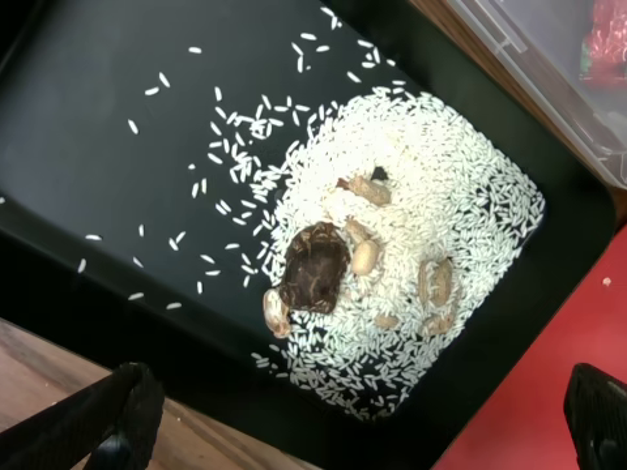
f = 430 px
1. Align with the black tray at [45, 163]: left or right?
Left.
2. Report the distance the black tray at [45, 163] lies ahead of the fingertips along the gripper's heading. Answer in cm.
Approx. 10.5 cm.
